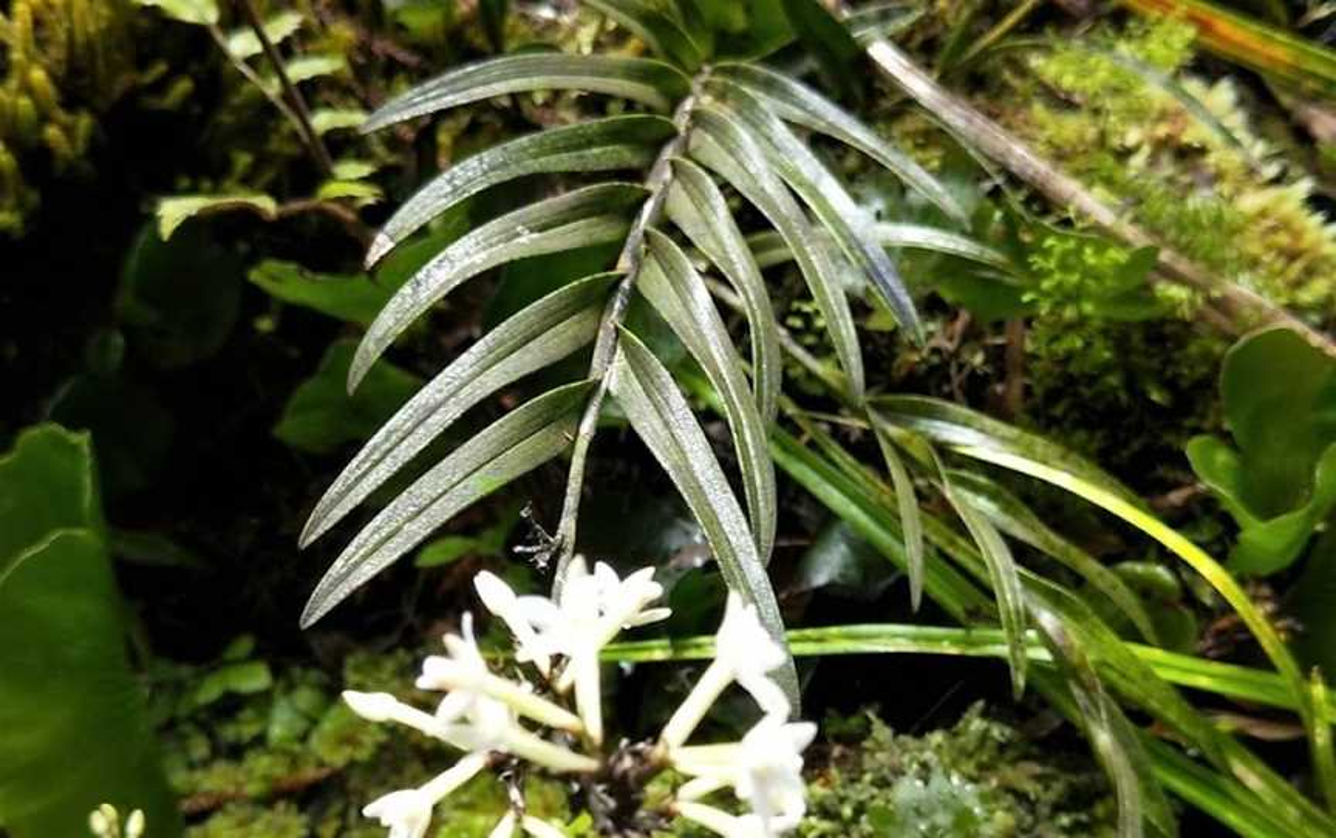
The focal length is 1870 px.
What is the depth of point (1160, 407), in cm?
40.6
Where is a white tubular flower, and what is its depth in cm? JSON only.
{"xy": [730, 667], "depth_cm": 25.9}
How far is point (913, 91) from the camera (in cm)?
40.2
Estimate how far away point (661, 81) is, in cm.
37.5
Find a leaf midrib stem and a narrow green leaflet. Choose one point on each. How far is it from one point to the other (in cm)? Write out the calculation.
Leaf midrib stem: at (617, 316), depth ≈ 32.5 cm
Narrow green leaflet: at (698, 481), depth ≈ 29.9 cm
Gap across the image ≈ 3.1 cm
Depth gap = 32.5 − 29.9 = 2.6 cm
Total distance = √(gap across the image² + depth gap²) = √(3.1² + 2.6²) = 4.0 cm
